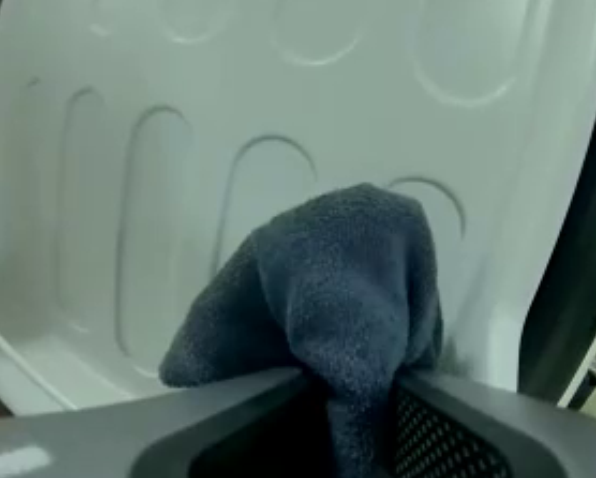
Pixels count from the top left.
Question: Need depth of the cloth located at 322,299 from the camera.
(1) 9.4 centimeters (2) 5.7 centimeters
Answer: (1)

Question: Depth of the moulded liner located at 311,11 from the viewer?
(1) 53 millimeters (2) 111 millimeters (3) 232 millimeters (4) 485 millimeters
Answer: (2)

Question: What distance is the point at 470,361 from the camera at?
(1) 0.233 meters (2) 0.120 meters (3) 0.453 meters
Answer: (2)

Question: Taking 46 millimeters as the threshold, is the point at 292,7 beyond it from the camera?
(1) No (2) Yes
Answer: (2)

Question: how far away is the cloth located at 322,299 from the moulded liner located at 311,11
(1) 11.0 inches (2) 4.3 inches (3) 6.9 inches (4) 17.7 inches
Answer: (2)

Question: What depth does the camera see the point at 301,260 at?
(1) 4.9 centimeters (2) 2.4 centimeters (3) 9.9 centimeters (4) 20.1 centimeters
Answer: (3)

